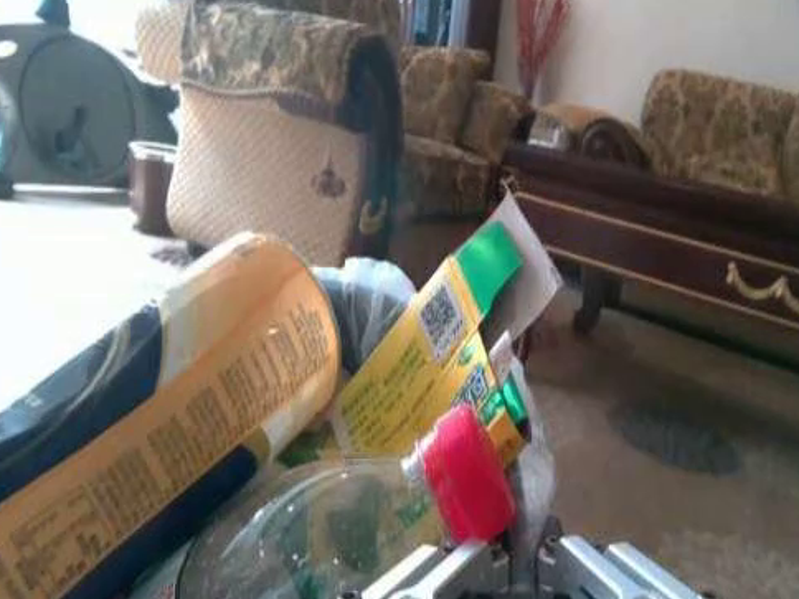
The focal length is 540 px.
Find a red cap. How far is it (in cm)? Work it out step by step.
Pixel: (469, 476)
Endpoints: (433, 492), (502, 462)
Apparent size = sqrt((502 - 433)^2 + (492 - 462)^2) = 75 px
Actual size: about 2.3 cm
Distance = focal length * actual size / apparent size = 540 * 2.3 / 75 = 16.6 cm
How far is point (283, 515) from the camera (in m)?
0.172
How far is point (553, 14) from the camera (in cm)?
339.4
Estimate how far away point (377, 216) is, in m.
1.668
